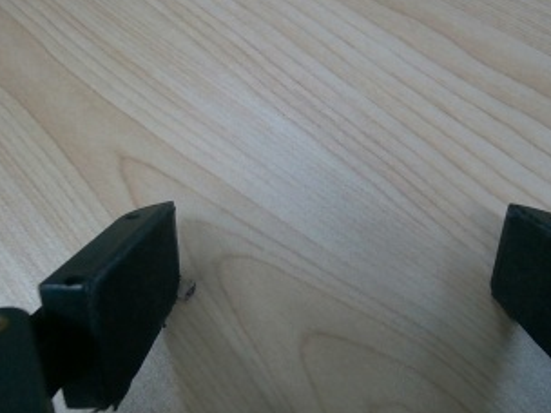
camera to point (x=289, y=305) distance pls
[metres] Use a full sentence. From the viewpoint of this photo, point (x=289, y=305) is 0.101 meters away.
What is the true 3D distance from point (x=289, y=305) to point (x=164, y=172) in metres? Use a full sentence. Point (x=164, y=172) lies at a distance from point (x=289, y=305) of about 0.056 meters.
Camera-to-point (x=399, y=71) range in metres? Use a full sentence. In this image, the depth of point (x=399, y=71) is roughly 0.137 meters.
